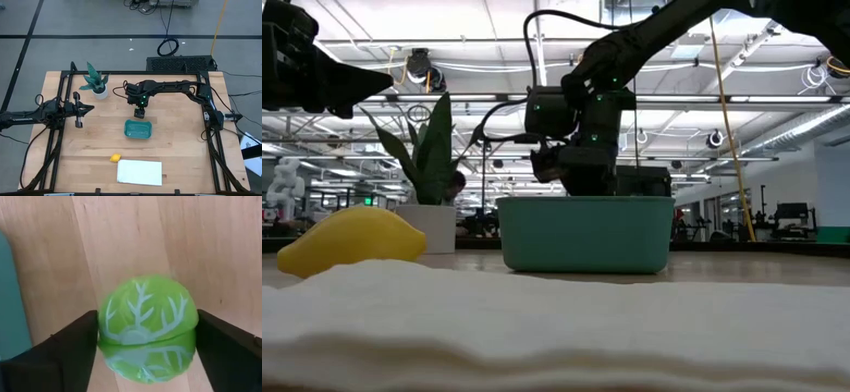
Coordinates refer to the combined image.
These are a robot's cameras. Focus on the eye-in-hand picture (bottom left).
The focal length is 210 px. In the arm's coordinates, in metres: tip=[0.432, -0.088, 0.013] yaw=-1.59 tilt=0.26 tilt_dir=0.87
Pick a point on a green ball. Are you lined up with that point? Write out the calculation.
Green ball: at (147, 327)
Going straight down, the gripper lands at: (145, 318)
Gap right in the image ≈ 0.004 m
Gap up in the image ≈ 0.004 m
Image right, in the arm's axes = (cos(yaw), sin(yaw)) = (cos(-1.59), sin(-1.59)) = (-0.019, -1.000)
Image up, in the arm's axes = (-sin(yaw), cos(yaw)) = (1.000, -0.019)
Move = gap right × image right + gap up × image up = 0.004 × (-0.019, -1.000) + 0.004 × (1.000, -0.019) = (0.004, -0.004) m
Goal = tip + move = (0.432, -0.088) + (0.004, -0.004) = (0.436, -0.092) m
Distance to move = √(0.004² + (-0.004)²) = 0.006 m
Lined up (within 0.02 m)? 0.006 < 0.02, so yes
